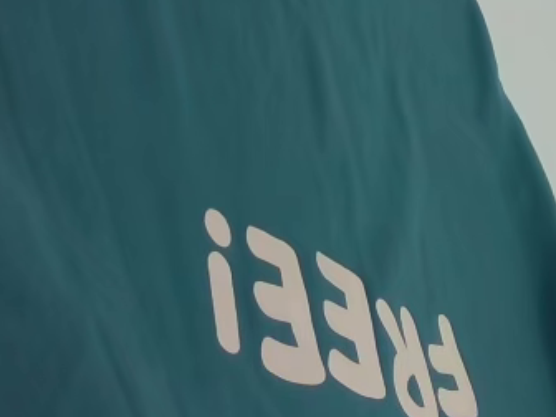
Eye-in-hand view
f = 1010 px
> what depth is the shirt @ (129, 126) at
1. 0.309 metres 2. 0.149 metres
1.
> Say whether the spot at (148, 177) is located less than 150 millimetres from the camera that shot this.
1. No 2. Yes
1.
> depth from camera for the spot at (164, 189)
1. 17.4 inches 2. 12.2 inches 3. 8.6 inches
2.
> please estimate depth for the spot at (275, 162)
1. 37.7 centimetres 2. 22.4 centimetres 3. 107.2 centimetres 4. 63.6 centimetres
1.
